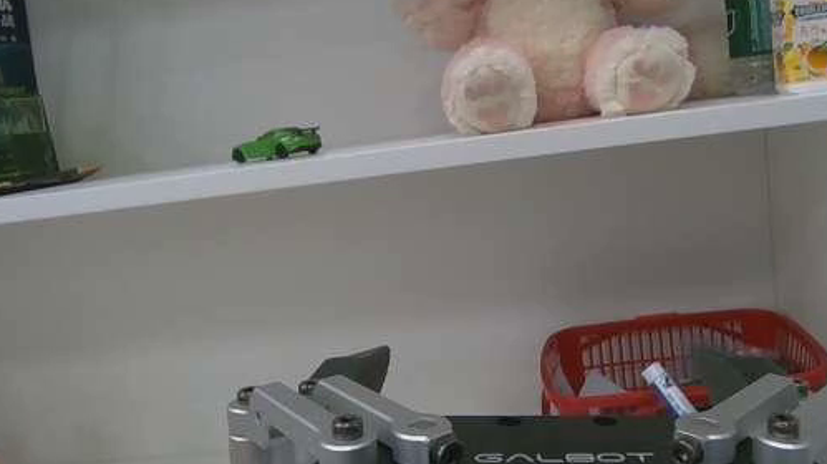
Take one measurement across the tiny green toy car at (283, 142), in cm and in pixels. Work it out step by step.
True size ≈ 7.8 cm
Opposite edges: (232, 149), (320, 138)
Size in the image = √((320 − 232)² + (149 − 138)²) = 89 px
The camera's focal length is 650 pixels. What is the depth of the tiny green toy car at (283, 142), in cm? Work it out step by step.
Depth = focal length × true size / size in the image = 650 × 7.8 / 89 = 57.0 cm
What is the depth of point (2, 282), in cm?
76.0
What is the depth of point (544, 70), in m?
0.529
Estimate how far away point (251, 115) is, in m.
0.706
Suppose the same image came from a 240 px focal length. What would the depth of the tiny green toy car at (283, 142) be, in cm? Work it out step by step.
Depth = focal length × true size / size in the image = 240 × 7.8 / 89 = 21.0 cm
